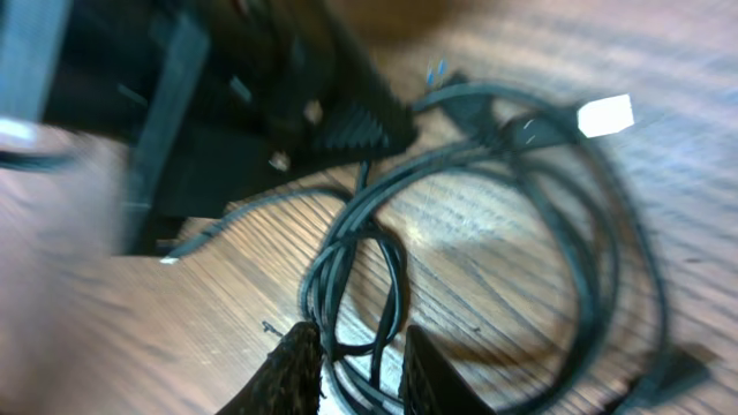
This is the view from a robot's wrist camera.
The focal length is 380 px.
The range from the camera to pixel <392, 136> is 149 millimeters.
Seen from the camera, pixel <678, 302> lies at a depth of 132 millimeters.
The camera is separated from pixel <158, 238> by 90 millimeters.
